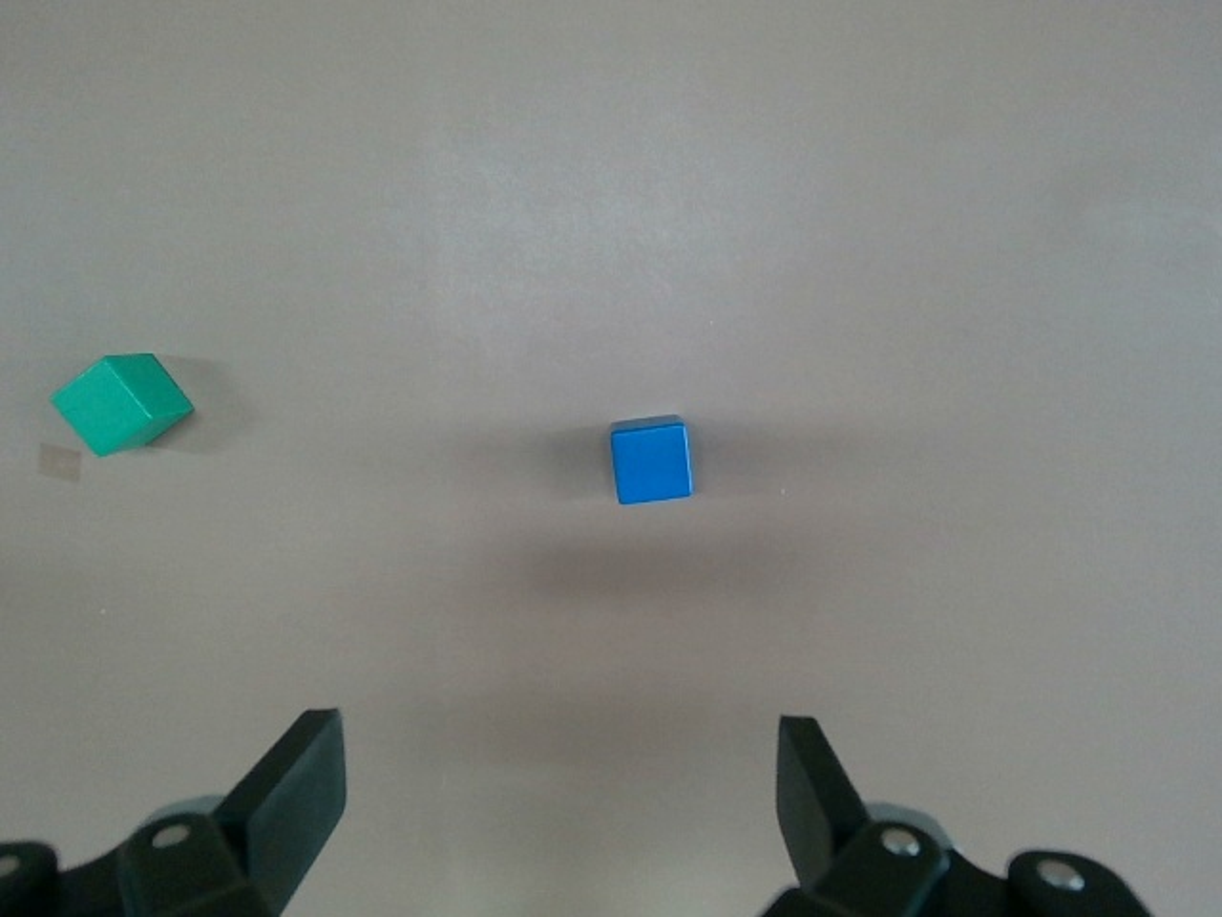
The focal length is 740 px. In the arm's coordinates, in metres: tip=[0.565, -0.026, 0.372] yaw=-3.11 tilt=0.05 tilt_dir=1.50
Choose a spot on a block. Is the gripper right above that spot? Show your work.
Block: pixel (125, 400)
Going straight down, the gripper lands at: (598, 460)
Error right in the image ≈ -0.305 m
Error up in the image ≈ 0.051 m
Image right, in the arm's axes = (cos(yaw), sin(yaw)) = (cos(-3.11), sin(-3.11)) = (-1.000, -0.032)
Image up, in the arm's axes = (-sin(yaw), cos(yaw)) = (0.032, -1.000)
Move = error right × image right + error up × image up = -0.305 × (-1.000, -0.032) + 0.051 × (0.032, -1.000) = (0.307, -0.041) m
Goal = tip + move = (0.565, -0.026) + (0.307, -0.041) = (0.872, -0.067) m
Length of the move = √(0.307² + (-0.041)²) = 0.310 m
Lined up (within 0.02 m)? 0.310 ≥ 0.02, so no
